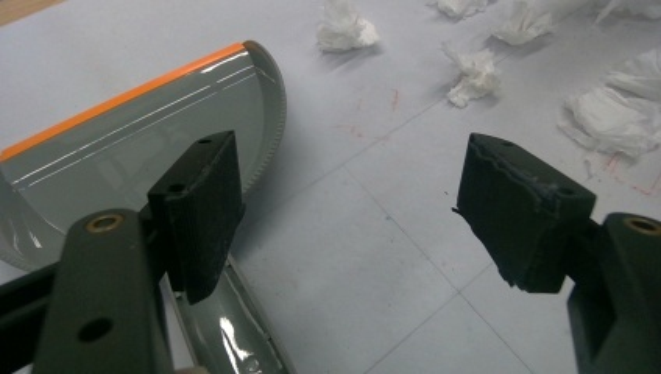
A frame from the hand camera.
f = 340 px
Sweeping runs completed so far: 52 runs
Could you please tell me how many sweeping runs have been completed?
52 runs
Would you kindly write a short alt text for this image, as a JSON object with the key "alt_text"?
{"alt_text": "A robot gripper open above a white surface, with a grey and orange dustpan on the left and crumpled white paper at the upper right."}
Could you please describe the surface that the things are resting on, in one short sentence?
They are resting on a flat white surface with thin lines and a few reddish marks.
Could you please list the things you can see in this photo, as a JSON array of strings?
["grey dustpan with an orange edge", "crumpled white paper wads", "black gripper fingers", "white surface with thin lines"]
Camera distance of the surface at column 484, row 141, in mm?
101
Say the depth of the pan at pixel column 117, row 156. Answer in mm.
213
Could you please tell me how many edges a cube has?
12 edges
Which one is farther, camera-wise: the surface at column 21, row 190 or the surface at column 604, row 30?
surface at column 604, row 30
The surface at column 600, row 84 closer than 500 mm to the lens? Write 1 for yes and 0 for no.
1
